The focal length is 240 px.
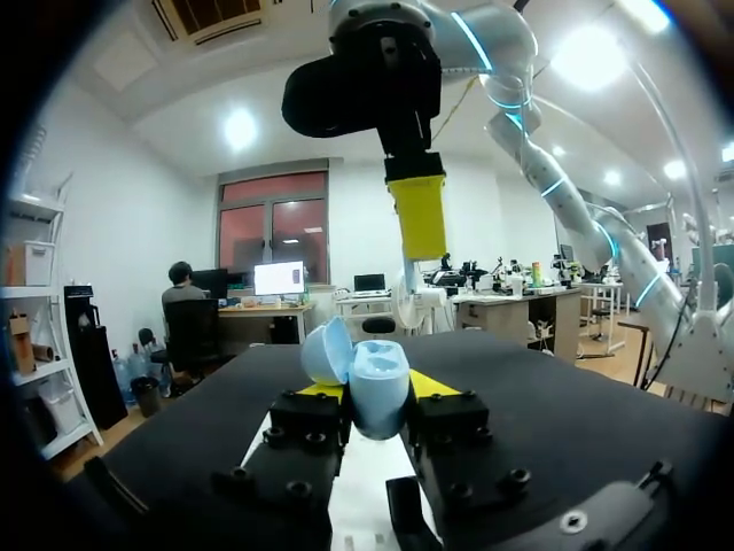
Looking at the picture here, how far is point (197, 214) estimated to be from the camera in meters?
2.496

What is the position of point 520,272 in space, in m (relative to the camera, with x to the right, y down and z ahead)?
(1.439, -0.082, 2.146)

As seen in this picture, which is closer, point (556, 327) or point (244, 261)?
point (556, 327)

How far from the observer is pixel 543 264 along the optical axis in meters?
2.908

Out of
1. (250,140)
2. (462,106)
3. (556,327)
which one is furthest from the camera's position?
(250,140)

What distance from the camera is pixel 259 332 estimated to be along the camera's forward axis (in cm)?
229.7

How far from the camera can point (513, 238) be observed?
285.7cm

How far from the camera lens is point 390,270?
2850 millimetres

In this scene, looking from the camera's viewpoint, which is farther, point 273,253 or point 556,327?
point 273,253

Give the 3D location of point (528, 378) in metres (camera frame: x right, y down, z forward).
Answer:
(0.237, 0.154, 0.306)

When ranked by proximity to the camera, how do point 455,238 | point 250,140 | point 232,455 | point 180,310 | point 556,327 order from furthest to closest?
1. point 455,238
2. point 250,140
3. point 556,327
4. point 180,310
5. point 232,455

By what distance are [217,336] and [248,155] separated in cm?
214.3

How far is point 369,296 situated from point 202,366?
1556 mm

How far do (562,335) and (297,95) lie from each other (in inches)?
84.91

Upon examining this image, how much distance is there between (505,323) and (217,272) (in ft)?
9.166

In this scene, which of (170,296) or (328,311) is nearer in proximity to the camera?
(170,296)

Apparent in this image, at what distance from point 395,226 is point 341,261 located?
0.767m

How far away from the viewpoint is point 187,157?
6.215 ft

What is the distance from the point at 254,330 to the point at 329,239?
1359mm

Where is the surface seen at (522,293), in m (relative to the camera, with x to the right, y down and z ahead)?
(1.068, 0.093, 1.559)

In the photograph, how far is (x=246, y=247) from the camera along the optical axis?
280.3cm

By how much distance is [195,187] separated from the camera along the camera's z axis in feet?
7.827

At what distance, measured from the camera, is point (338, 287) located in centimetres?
279.0
